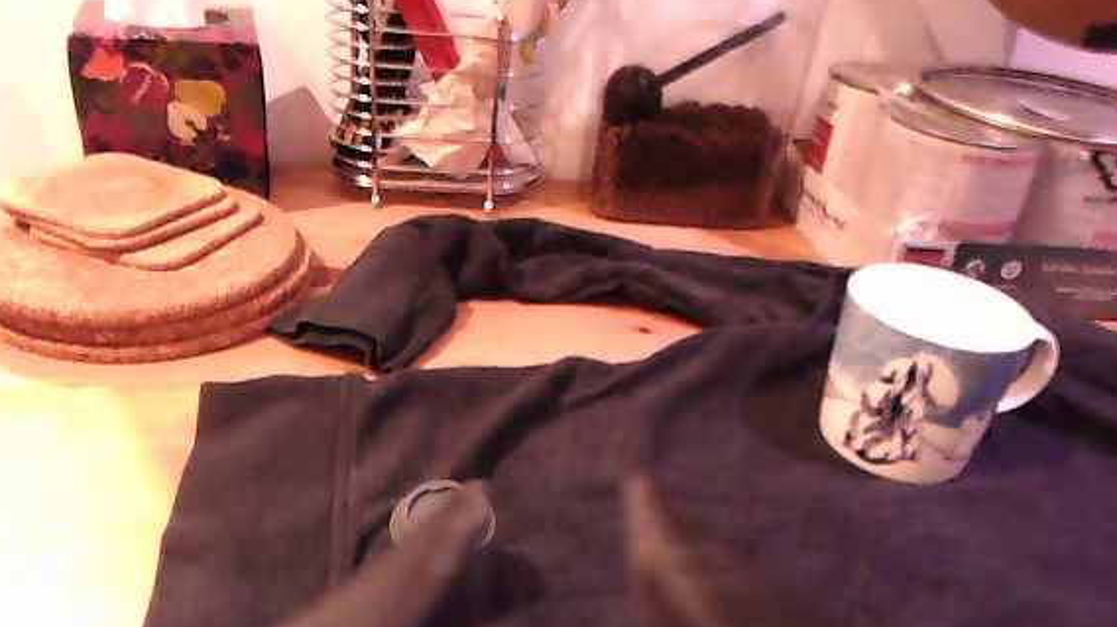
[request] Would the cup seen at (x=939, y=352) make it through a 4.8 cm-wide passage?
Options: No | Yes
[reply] No
